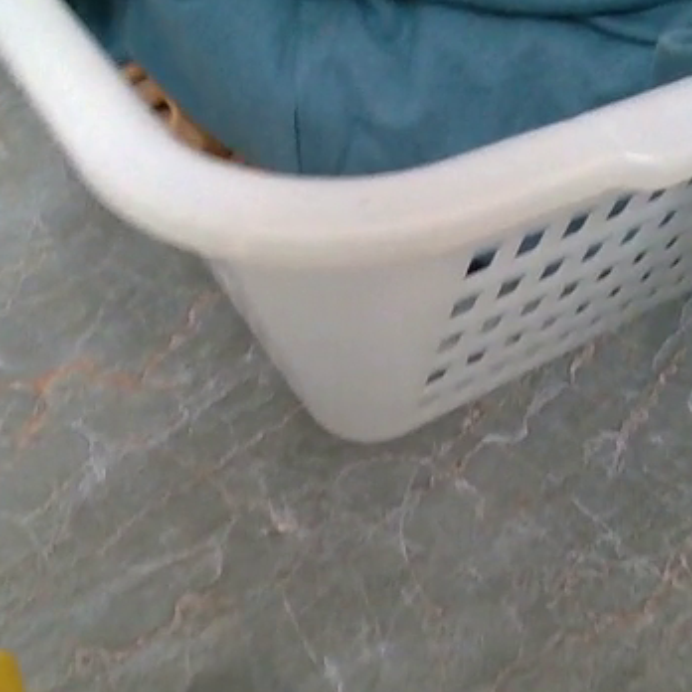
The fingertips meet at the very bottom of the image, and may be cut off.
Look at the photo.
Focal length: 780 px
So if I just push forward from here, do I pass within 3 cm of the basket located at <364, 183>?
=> No
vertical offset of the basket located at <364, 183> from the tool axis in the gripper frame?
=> Up: 5.4 cm
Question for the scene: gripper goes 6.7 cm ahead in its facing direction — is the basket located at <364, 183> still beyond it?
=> No
